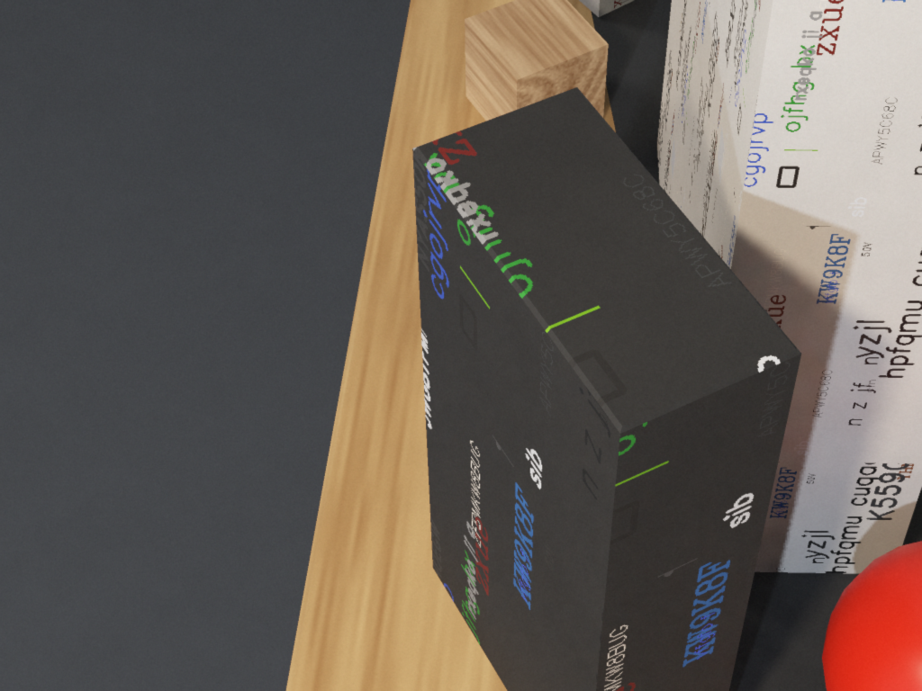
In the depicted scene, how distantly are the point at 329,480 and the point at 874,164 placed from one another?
199 millimetres

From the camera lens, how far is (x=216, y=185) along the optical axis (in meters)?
1.821

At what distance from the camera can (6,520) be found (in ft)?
5.115

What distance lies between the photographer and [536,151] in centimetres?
34.9

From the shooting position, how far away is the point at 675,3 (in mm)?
514

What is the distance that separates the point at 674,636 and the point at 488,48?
0.242 metres

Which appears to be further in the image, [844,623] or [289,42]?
[289,42]

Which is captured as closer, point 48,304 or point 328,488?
point 328,488

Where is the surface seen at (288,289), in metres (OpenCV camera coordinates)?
(-0.170, -0.055, 1.728)

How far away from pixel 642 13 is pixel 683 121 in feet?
0.469

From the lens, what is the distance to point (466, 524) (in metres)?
0.423

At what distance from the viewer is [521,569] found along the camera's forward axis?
394mm

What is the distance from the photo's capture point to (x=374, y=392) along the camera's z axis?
1.677ft

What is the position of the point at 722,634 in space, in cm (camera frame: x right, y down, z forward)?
(5.8, 6.4, 38.9)

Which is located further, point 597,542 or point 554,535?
point 554,535

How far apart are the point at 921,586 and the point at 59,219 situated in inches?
58.76

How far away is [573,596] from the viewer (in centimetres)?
36.7

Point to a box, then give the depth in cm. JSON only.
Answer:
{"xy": [590, 408], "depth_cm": 31.5}
